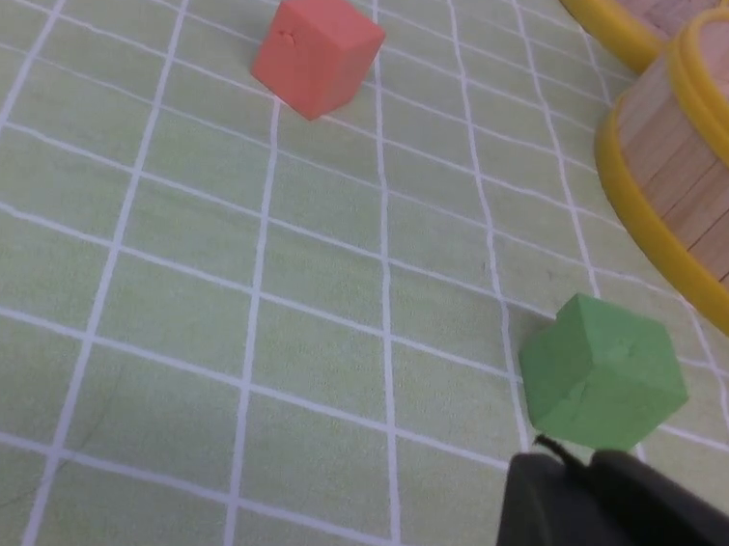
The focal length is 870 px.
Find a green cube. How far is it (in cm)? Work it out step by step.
Location: (602, 371)
Edge pixels: (541, 431), (657, 322)
Apparent size = √((657 − 541)² + (431 − 322)²) = 159 px
True size ≈ 5.4 cm
Depth = focal length × true size ÷ apparent size = 870 × 5.4 ÷ 159 = 29.5 cm
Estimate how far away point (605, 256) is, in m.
0.381
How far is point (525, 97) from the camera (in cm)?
45.4
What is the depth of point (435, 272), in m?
0.329
